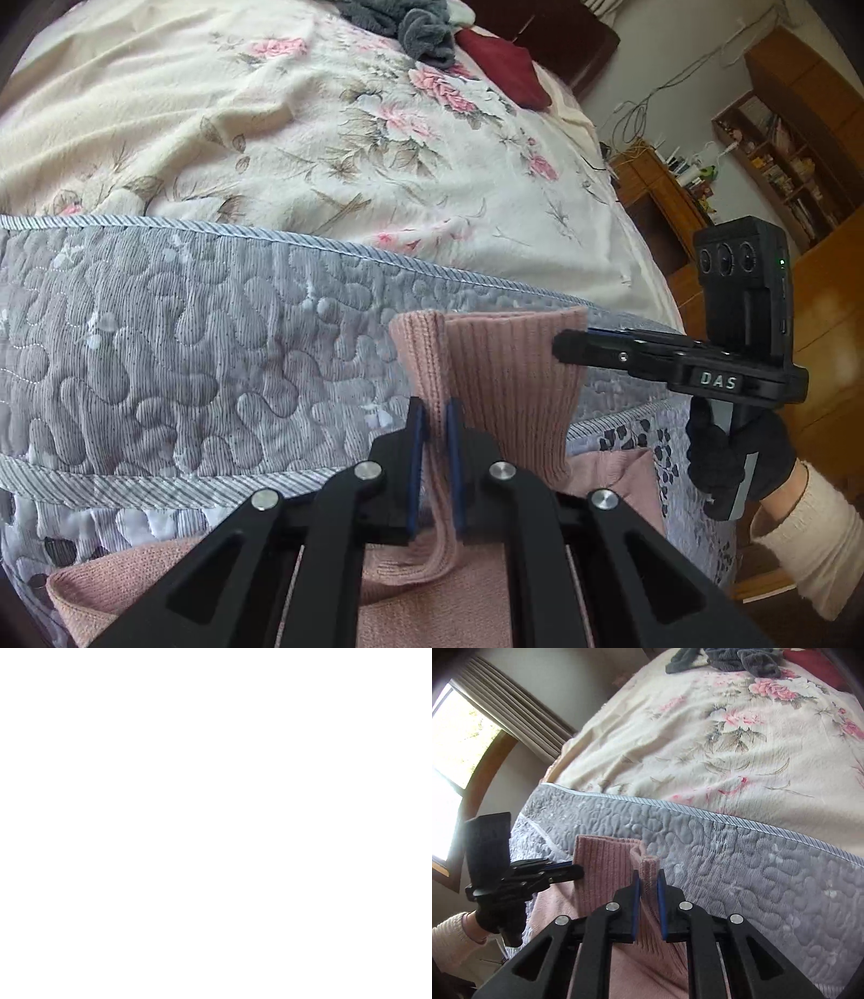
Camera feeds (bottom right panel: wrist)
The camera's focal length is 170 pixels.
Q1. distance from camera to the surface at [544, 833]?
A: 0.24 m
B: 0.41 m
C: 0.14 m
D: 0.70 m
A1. B

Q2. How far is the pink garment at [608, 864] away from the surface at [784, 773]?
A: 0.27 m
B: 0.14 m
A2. A

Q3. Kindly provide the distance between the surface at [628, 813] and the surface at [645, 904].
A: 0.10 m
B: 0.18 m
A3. B

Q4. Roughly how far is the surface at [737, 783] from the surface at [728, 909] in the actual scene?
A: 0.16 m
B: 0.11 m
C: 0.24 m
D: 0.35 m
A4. A

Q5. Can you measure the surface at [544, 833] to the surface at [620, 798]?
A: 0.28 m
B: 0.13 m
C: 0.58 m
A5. A

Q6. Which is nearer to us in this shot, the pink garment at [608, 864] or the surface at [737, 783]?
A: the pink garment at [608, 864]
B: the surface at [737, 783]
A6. A

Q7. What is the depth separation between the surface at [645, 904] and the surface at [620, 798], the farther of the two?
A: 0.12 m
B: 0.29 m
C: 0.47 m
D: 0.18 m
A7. D

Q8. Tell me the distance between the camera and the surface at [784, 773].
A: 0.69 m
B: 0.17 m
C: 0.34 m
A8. B

